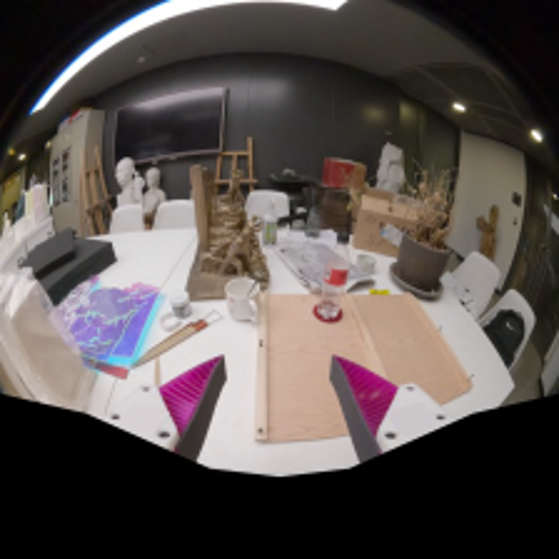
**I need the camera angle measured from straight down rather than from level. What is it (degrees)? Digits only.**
57

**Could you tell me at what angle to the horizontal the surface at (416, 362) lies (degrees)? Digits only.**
1

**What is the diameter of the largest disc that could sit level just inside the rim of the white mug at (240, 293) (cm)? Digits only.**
8.2

